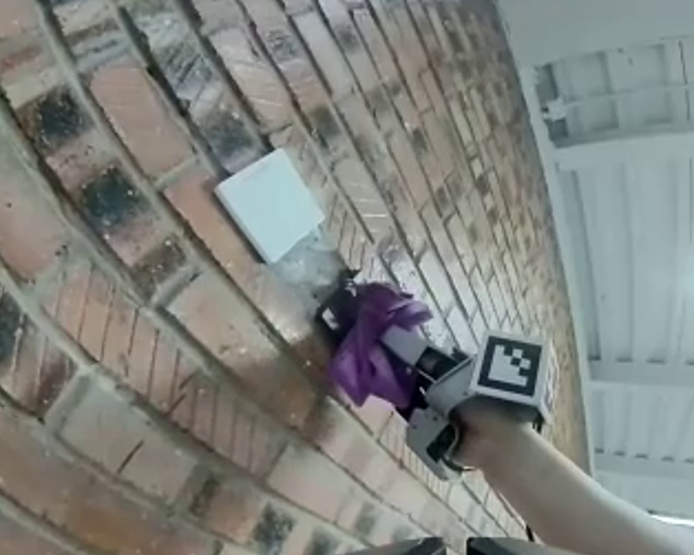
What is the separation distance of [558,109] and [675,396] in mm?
2029

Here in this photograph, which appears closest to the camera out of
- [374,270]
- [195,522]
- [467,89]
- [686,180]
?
[195,522]

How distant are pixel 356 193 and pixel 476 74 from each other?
1.842ft

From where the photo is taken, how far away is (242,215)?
33.0 cm

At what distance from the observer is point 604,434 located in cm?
202.6

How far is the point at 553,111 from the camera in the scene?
1.12 metres

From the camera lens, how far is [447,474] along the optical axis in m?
0.27

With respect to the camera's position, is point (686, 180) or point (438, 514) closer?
point (438, 514)

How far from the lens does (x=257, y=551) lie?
278mm

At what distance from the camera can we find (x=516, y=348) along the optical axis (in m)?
0.27

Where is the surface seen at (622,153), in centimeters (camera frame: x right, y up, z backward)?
(104.5, 57.1, -105.6)

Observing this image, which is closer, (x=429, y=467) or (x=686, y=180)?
(x=429, y=467)

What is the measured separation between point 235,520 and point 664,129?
1738mm

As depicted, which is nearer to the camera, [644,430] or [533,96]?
[533,96]

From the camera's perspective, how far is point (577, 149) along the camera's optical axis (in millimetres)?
1168

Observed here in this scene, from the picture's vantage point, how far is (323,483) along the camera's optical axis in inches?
13.70

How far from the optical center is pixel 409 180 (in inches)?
20.77

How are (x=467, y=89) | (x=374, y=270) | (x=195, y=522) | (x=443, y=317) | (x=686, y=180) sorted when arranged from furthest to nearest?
1. (x=686, y=180)
2. (x=467, y=89)
3. (x=443, y=317)
4. (x=374, y=270)
5. (x=195, y=522)

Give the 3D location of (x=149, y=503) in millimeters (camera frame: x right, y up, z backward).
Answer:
(-178, -172, -235)

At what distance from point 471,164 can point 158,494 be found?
2.426 feet

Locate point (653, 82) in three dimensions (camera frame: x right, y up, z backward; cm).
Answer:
(113.0, 88.7, -94.8)

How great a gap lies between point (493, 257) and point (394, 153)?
0.37 m

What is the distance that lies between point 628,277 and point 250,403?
1914mm
